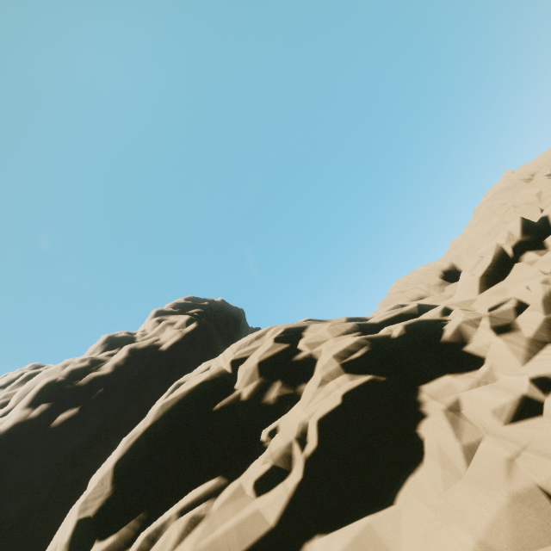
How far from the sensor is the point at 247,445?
35.7ft

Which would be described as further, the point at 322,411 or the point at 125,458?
the point at 125,458

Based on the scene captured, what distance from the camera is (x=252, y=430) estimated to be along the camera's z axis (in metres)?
11.4

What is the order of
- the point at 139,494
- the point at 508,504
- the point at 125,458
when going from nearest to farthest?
the point at 508,504 → the point at 139,494 → the point at 125,458

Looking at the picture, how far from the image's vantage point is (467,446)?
7.40 metres

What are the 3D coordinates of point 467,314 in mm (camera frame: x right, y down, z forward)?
(7578, 1550, 10898)

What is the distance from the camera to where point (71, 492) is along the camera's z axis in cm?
2130

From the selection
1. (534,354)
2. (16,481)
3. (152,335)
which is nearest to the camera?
(534,354)

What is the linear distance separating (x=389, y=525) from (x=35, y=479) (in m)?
28.2

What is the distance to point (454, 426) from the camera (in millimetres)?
7977

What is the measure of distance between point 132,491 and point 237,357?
6.51 meters

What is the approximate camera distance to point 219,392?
43.2ft

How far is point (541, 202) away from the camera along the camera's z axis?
56.2 feet

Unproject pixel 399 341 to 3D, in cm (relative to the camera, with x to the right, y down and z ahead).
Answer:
(502, 268, 1120)

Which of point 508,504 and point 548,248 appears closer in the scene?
point 508,504

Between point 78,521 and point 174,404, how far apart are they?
4.76 metres

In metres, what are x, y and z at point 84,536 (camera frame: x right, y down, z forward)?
(-6.98, 9.57, 10.09)

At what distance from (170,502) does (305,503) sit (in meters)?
5.13

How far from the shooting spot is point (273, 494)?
328 inches

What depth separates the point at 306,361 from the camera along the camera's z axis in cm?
1283

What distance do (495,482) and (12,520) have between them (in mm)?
31103

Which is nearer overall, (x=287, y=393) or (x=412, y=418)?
(x=412, y=418)

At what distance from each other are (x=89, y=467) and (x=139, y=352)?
10.8 metres
